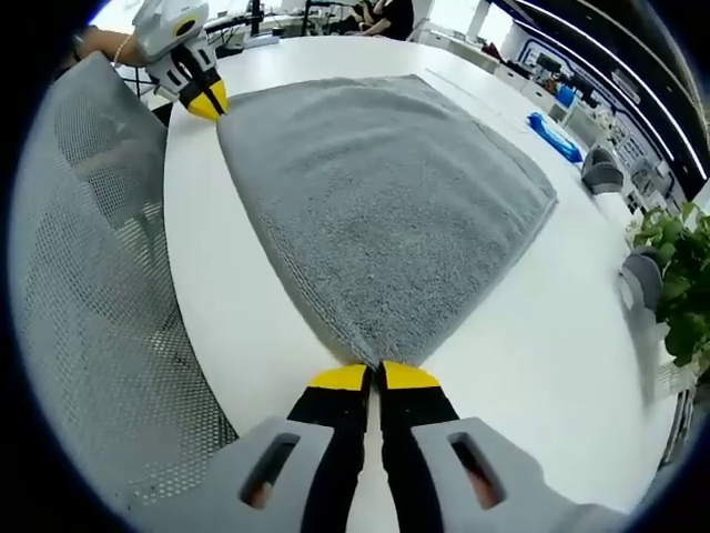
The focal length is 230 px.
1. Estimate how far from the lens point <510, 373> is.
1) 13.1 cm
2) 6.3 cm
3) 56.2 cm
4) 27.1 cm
1
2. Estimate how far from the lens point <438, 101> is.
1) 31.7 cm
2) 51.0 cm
1
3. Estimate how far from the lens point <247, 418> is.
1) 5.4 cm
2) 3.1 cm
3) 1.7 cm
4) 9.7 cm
4
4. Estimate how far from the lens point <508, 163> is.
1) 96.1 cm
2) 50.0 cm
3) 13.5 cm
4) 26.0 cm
4
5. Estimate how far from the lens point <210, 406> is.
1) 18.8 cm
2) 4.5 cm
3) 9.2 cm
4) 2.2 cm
3
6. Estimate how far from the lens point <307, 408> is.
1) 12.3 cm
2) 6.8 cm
2
